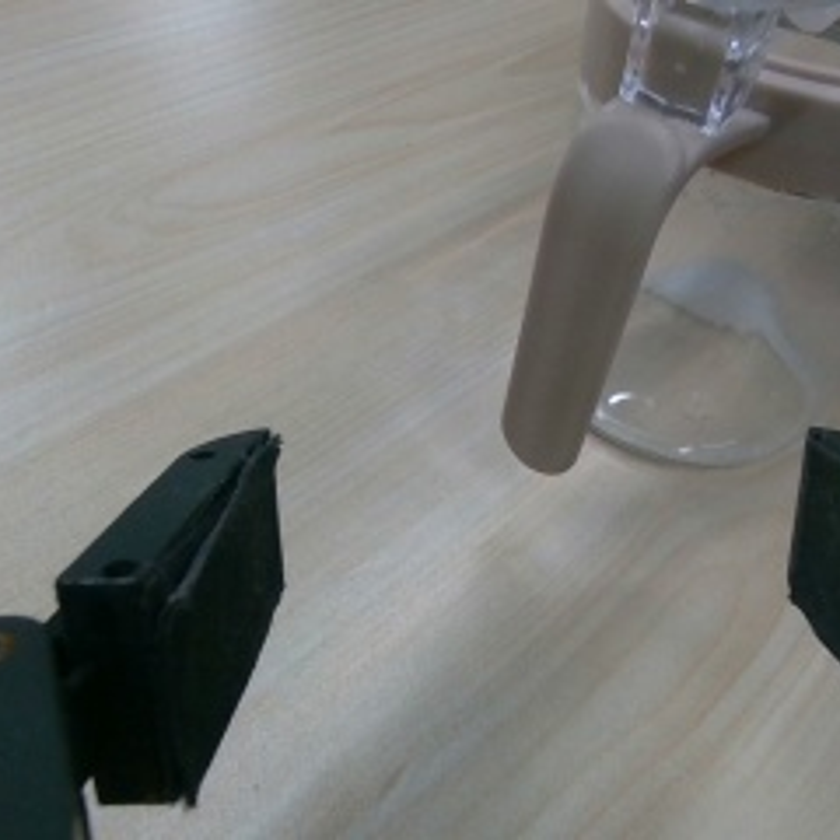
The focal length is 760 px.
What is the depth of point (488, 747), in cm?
13.6
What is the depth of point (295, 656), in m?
0.144
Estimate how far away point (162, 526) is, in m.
0.072
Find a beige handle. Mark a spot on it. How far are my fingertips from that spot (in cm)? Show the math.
Where the fingertips would meet: at (541, 470), depth ≈ 11.4 cm
Beige handle: at (638, 152), depth ≈ 10.7 cm
Ahead = object depth - fingertip depth = 10.7 - 11.4 = -0.7 cm
Right of the fingertips ≈ 1.3 cm
Down from the fingertips ≈ -4.5 cm
Distance = √(ahead² + right² + down²) = √((-0.7)² + 1.3² + (-4.5)²) = 4.7 cm
